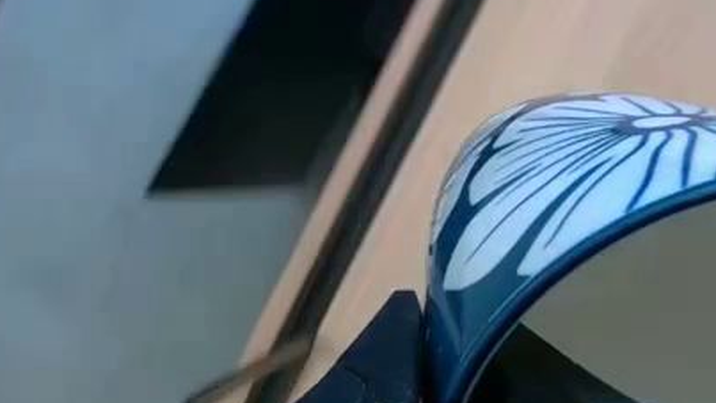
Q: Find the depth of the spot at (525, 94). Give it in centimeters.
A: Estimated at 27.8 cm.
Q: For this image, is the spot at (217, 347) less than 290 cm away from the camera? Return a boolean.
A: True
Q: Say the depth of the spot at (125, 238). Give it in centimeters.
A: About 127.0 cm from the camera.
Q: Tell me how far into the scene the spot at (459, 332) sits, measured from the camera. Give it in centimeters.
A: Looks like 7.8 cm.
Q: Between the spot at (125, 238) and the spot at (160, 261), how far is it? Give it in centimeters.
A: Somewhere around 10.0 cm.
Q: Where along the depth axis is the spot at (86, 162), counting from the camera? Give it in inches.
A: 51.4 in, roughly.
